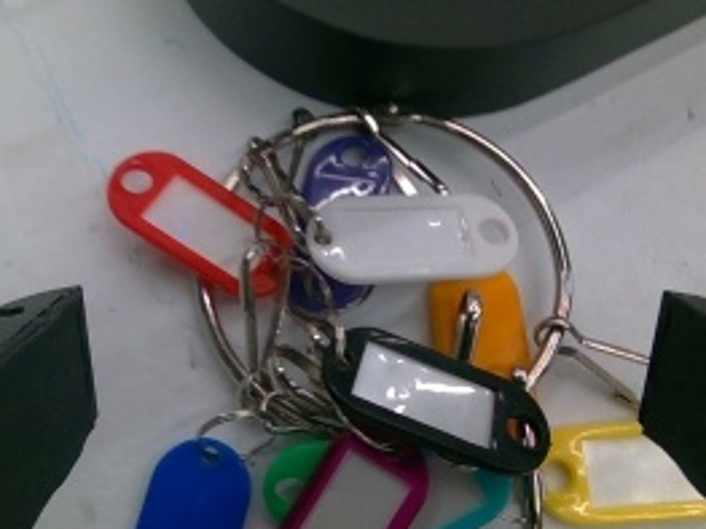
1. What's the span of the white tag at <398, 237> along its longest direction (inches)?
2 in
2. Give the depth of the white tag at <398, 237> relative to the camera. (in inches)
5 in
